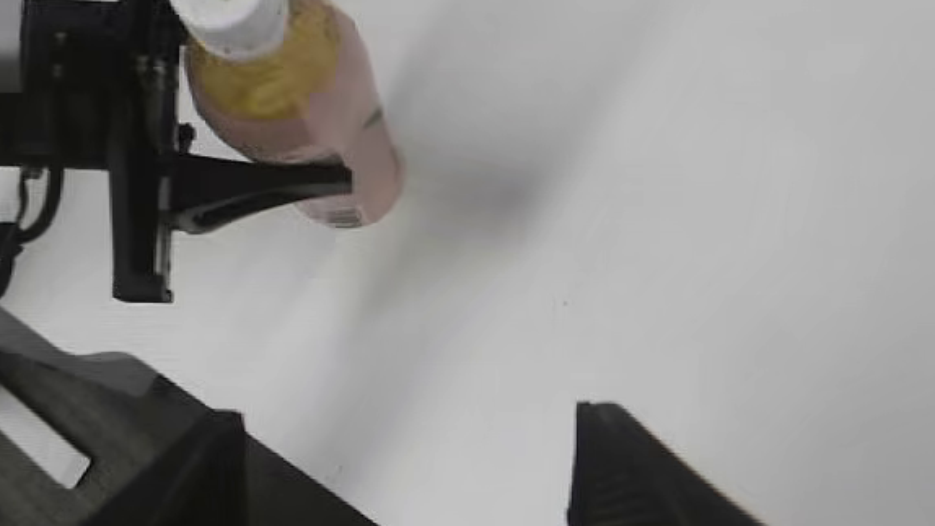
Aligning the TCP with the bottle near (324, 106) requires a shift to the left.
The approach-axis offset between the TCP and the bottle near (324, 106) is 199 millimetres.
